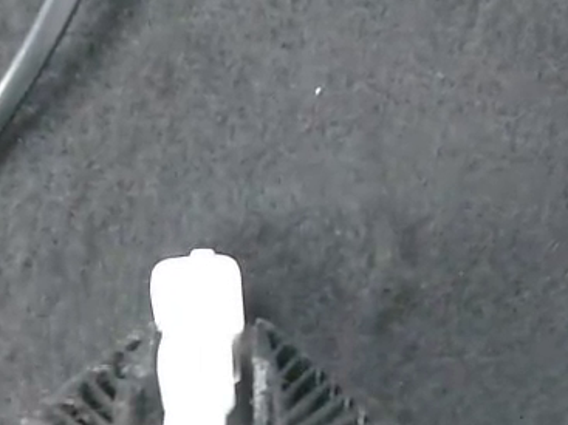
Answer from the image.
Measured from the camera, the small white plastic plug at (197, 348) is twelve centimetres away.
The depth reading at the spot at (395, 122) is thirteen centimetres.
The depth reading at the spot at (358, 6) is thirteen centimetres.
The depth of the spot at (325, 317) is thirteen centimetres.
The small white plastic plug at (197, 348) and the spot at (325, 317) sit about three centimetres from each other.
